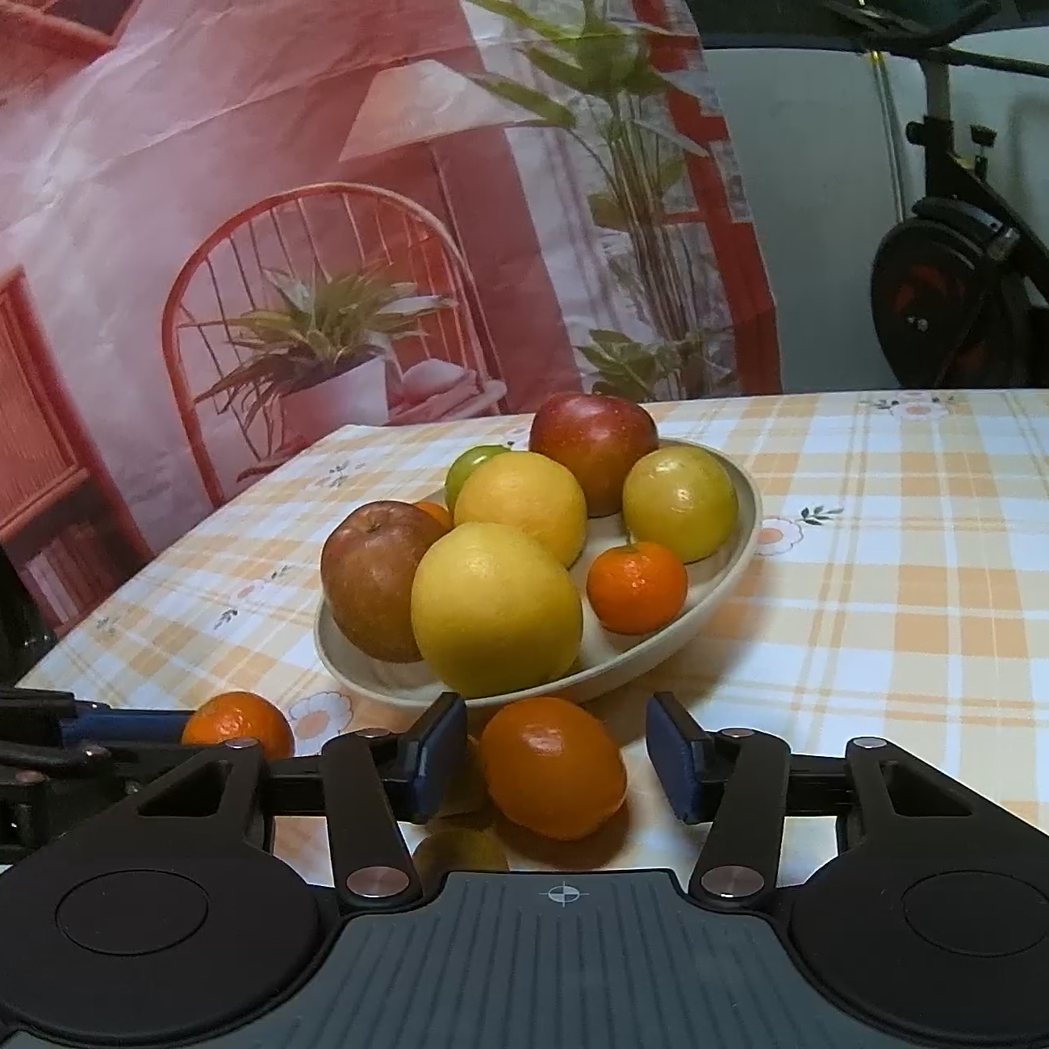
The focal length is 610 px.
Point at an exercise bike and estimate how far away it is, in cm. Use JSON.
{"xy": [954, 311], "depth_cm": 93.5}
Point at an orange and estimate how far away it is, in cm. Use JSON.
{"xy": [550, 762], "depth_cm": 14.6}
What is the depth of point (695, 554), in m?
0.228
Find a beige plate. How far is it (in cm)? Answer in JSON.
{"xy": [635, 657], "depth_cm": 17.3}
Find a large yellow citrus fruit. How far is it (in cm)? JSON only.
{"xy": [496, 613], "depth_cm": 18.0}
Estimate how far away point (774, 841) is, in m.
0.064
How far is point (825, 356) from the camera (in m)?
1.341
